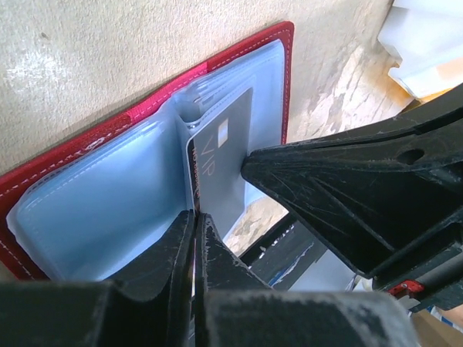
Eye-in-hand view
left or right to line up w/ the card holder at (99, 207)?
left
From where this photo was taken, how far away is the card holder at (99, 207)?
about 4.7 inches
